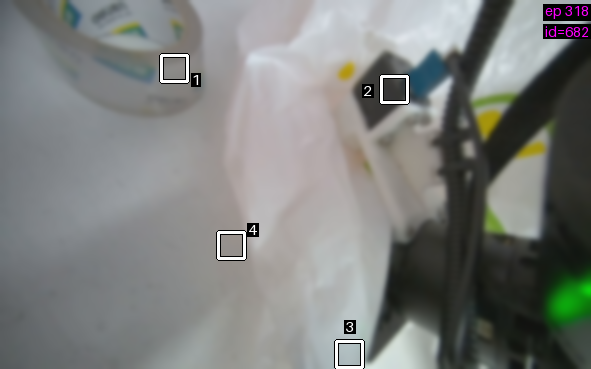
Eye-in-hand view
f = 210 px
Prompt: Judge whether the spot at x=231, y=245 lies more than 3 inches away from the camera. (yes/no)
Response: yes

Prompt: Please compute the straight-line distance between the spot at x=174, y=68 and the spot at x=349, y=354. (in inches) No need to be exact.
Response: 8

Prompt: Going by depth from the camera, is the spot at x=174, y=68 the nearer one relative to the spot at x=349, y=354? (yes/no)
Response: no

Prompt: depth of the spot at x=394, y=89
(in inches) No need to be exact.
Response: 4

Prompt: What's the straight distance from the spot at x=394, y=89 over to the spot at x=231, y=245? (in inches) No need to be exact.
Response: 6

